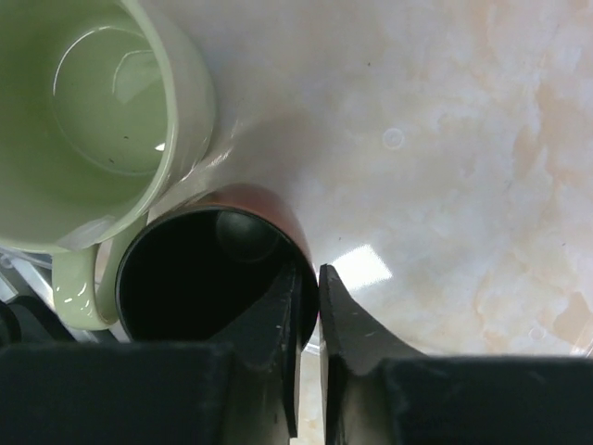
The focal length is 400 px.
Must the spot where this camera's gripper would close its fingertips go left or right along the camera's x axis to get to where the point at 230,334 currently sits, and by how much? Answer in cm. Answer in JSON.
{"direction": "left", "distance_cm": 1.8}

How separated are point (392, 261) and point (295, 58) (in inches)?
4.66

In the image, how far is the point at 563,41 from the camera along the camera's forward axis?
191 millimetres

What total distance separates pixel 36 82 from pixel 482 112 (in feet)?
0.686

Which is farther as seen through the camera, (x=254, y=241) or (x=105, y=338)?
(x=105, y=338)

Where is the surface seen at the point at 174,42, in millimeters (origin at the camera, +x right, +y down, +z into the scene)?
(-39, -57, 128)

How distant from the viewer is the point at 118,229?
0.123 metres

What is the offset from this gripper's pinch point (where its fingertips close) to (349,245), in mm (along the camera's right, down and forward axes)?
(25, -7, 70)

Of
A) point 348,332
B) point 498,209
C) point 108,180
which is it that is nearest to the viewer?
point 348,332

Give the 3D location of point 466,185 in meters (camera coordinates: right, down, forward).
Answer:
(0.091, -0.020, 0.211)

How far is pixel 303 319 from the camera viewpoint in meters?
0.091

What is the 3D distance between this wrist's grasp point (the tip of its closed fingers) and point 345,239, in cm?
7.3

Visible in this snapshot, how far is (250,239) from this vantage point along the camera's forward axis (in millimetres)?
202

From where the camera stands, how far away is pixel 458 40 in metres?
0.191

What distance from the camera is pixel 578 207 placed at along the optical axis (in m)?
0.216

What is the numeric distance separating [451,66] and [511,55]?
0.100 ft

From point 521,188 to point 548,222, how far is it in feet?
0.088

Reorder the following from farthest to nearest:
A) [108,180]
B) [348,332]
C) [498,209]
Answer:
[498,209] > [108,180] > [348,332]

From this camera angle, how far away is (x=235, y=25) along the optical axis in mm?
187

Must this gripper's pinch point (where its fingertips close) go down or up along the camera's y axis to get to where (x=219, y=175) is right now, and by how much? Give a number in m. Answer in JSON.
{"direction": "up", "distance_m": 0.043}

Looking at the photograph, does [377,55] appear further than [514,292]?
No

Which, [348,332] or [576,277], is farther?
[576,277]

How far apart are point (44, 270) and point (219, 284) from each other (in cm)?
11.0

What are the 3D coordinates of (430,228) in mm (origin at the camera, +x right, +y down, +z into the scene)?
(74, 3, 218)

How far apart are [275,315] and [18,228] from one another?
0.093 meters

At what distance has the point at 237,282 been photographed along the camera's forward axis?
189 mm

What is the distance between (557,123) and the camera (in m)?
0.203
